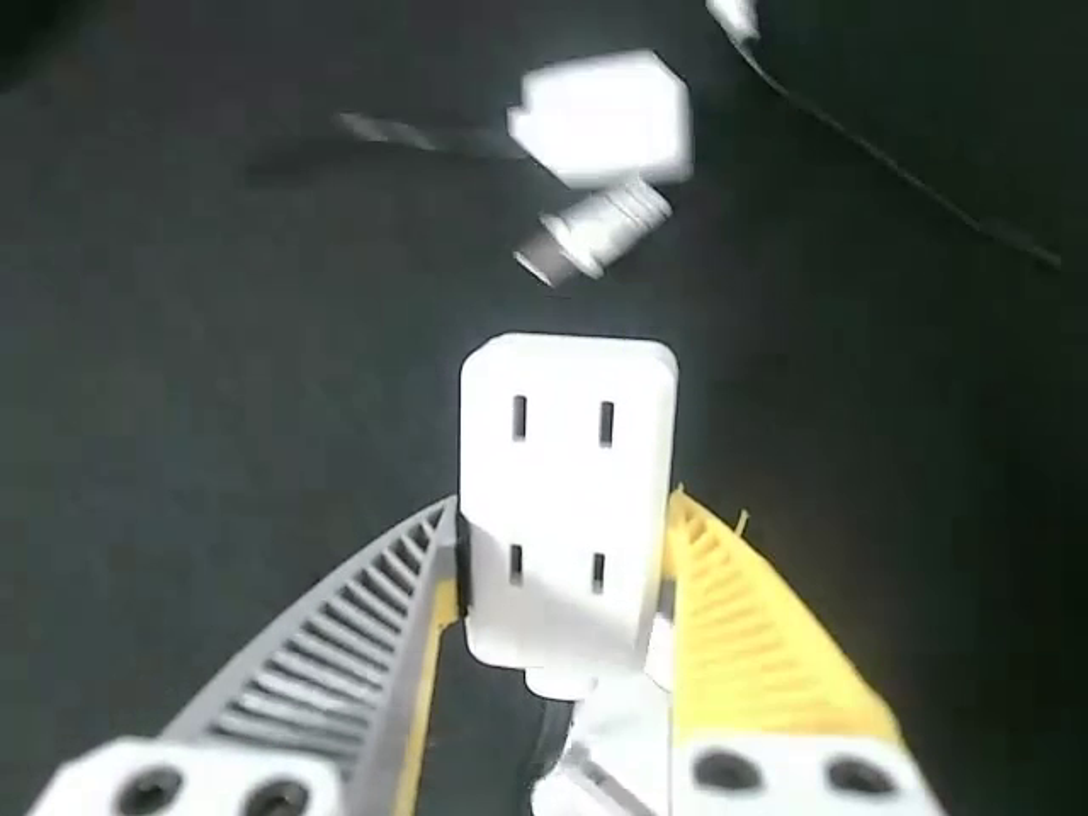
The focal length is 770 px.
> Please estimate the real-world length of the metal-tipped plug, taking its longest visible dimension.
Measured along its longest side, the metal-tipped plug is about 0.052 m.
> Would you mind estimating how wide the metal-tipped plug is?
Edge to edge, the metal-tipped plug spans 0.027 m.
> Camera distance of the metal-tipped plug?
The camera is separated from the metal-tipped plug by 0.293 m.
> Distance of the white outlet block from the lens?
From the lens, the white outlet block is about 0.122 m away.
